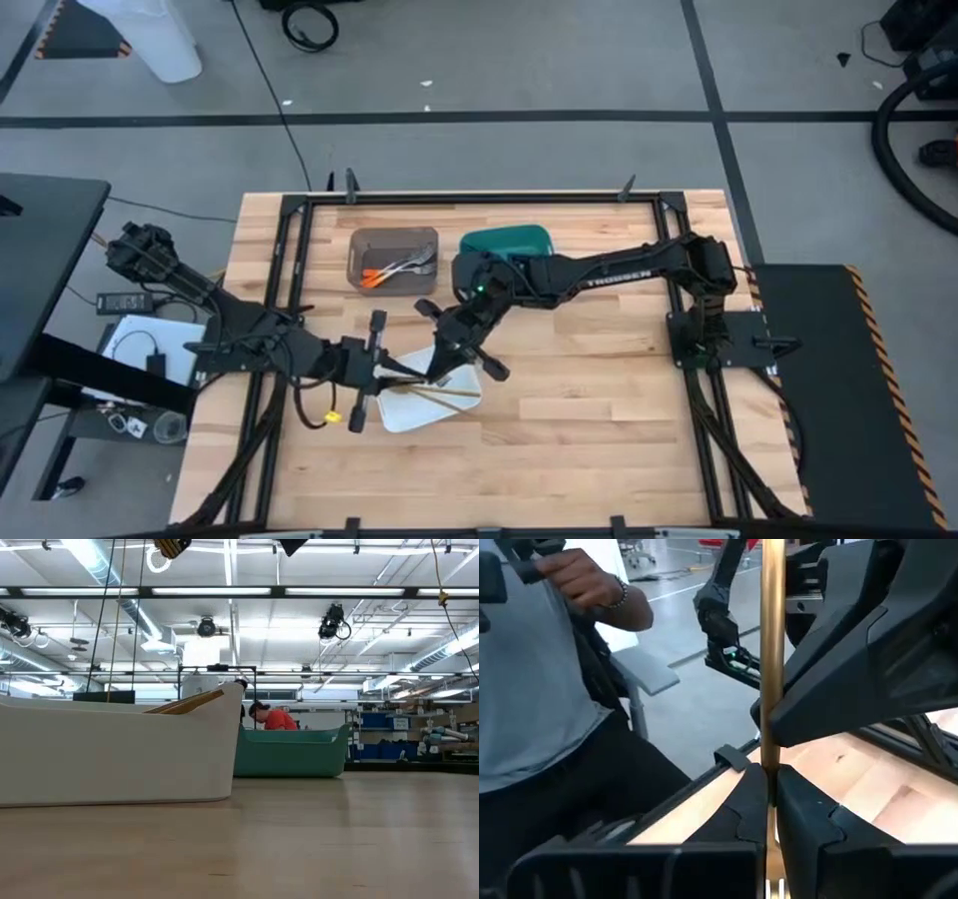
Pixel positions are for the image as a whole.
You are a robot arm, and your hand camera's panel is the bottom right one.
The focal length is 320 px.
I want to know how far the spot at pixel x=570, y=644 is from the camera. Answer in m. 0.707m
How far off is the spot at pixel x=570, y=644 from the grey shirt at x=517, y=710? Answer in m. 0.177m
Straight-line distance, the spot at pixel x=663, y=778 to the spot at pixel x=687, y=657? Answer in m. 1.958m
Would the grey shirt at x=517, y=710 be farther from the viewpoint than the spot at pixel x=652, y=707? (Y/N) N
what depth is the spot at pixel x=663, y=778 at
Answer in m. 0.687m
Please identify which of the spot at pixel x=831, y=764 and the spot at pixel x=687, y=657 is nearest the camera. the spot at pixel x=831, y=764
